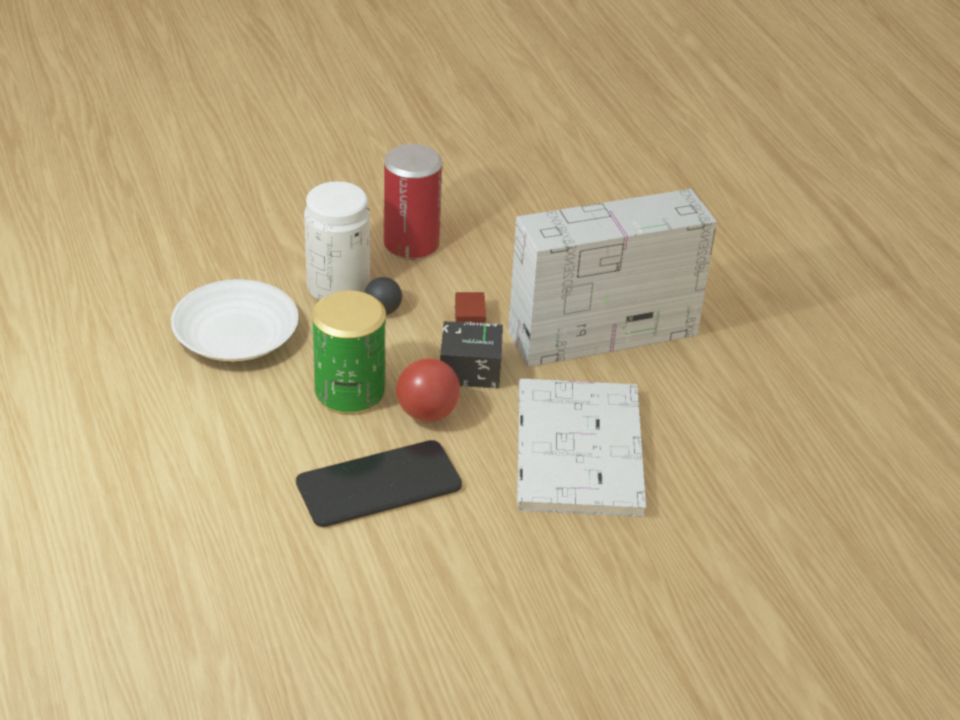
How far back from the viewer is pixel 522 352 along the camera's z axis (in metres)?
1.735

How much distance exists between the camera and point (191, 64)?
7.157 feet

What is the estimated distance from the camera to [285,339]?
5.591ft

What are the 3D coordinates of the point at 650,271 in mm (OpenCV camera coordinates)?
(181, -94, 1696)

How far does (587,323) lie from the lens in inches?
67.49

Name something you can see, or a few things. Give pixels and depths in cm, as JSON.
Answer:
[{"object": "ball", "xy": [385, 293], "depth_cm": 175.6}, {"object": "box", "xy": [609, 276], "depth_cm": 168.1}]

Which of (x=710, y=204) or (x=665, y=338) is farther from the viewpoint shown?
(x=710, y=204)

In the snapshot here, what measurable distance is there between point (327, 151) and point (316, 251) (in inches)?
12.55

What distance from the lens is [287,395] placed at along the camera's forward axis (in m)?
1.677

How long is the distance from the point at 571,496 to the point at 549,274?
240mm

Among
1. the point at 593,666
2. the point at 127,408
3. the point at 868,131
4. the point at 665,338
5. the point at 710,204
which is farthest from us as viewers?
the point at 868,131

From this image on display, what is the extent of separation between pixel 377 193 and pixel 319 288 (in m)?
0.230

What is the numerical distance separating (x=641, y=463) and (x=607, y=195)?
491 millimetres

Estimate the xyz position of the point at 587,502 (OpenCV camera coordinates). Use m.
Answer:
(0.105, 0.139, 1.557)

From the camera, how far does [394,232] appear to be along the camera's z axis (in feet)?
6.048

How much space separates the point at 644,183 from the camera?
200.9cm

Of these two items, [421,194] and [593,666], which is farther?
[421,194]

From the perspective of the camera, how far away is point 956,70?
89.01 inches
